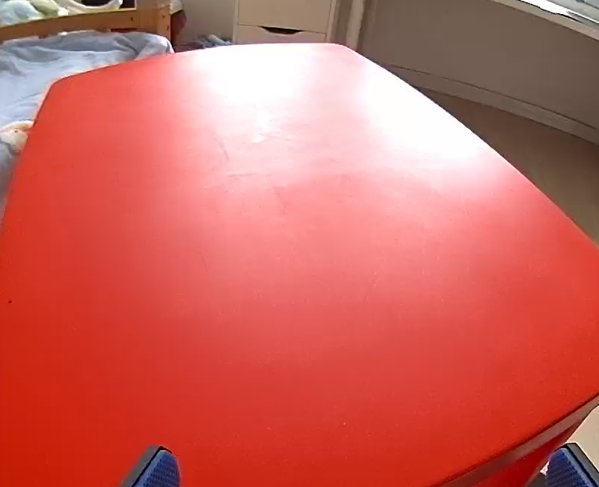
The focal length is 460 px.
depth from camera for the red table at <285, 271>
[cm] Roughly is fine. Return JSON.
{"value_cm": 32}
How far are pixel <433, 160> and pixel <519, 474> from each other (cm)? Roughly is fine. Return JSON.
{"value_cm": 40}
Depth check: which is nearer the camera, pixel <512, 459> or pixel <51, 78>? Return JSON.
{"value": "pixel <512, 459>"}
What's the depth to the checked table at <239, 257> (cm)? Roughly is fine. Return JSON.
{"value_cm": null}
